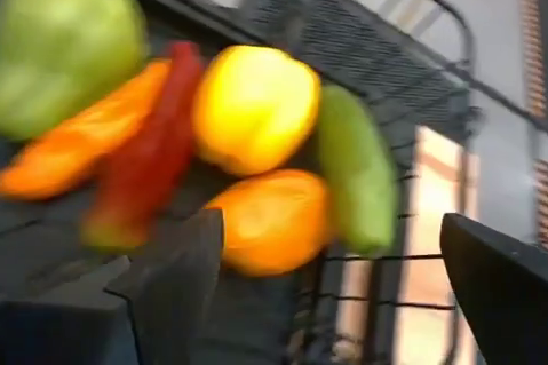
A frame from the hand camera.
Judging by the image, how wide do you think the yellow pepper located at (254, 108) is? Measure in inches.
2.8
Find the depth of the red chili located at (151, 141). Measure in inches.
7.9
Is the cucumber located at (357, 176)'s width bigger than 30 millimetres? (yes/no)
yes
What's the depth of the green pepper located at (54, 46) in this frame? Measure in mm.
188
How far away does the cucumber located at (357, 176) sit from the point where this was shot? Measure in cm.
21.4
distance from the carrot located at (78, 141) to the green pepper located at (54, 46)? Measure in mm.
50
